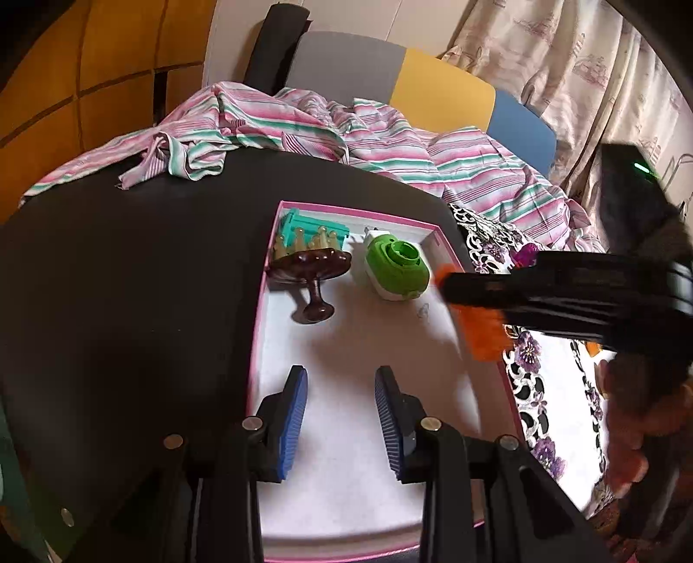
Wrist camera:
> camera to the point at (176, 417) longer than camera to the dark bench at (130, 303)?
nope
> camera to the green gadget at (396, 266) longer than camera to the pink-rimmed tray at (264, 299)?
yep
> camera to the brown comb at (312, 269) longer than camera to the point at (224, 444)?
yep
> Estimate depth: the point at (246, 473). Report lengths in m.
0.056
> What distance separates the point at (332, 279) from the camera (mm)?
237
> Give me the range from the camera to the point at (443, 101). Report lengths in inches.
26.7
